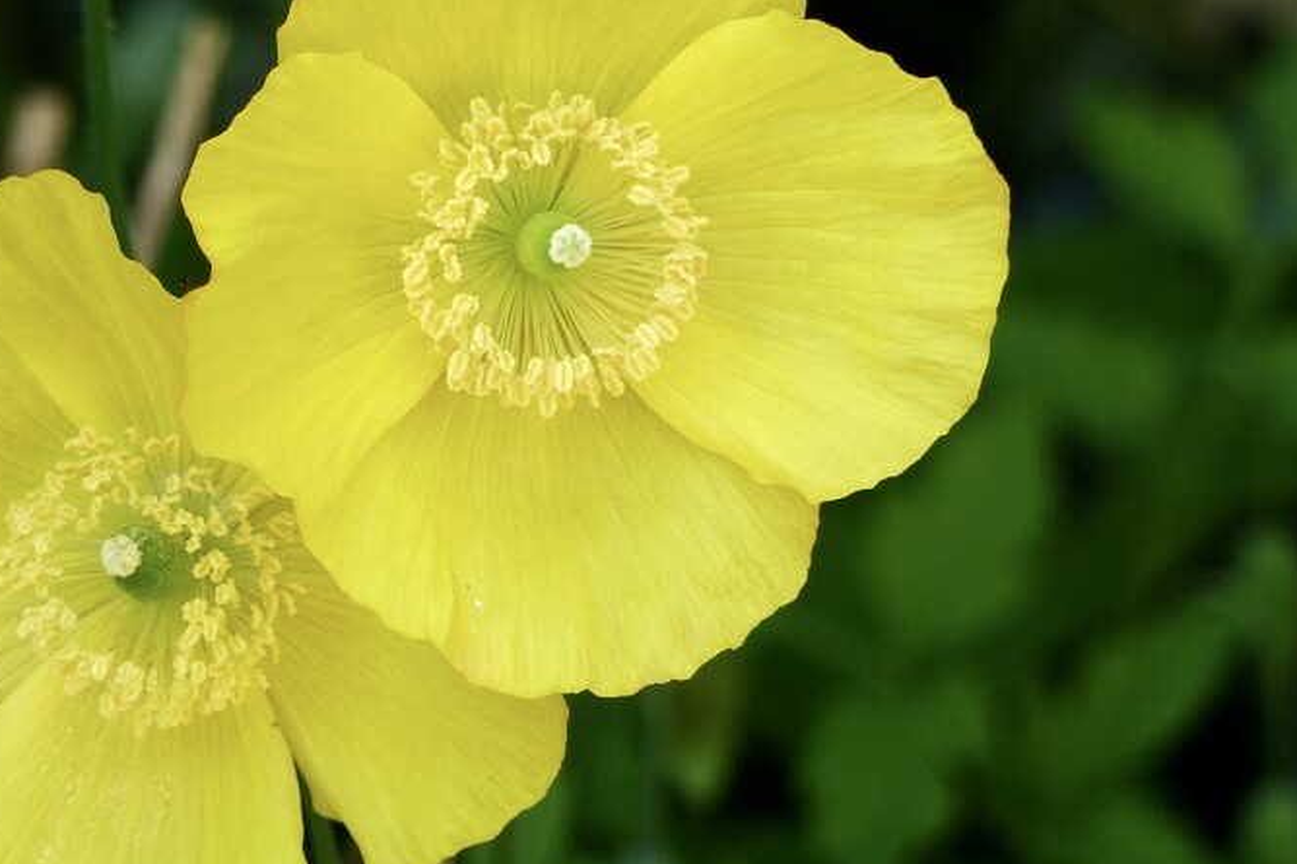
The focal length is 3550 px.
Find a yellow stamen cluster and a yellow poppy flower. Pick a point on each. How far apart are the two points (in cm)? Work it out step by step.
Yellow stamen cluster: pixel (583, 274), depth ≈ 27.5 cm
Yellow poppy flower: pixel (76, 637), depth ≈ 27.2 cm
Gap across the image ≈ 4.8 cm
Depth gap = 27.5 − 27.2 = 0.3 cm
Straight-line distance = √(gap across the image² + depth gap²) = √(4.8² + 0.3²) = 4.8 cm
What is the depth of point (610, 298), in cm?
27.5
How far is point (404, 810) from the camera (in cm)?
25.7
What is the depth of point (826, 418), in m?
0.265
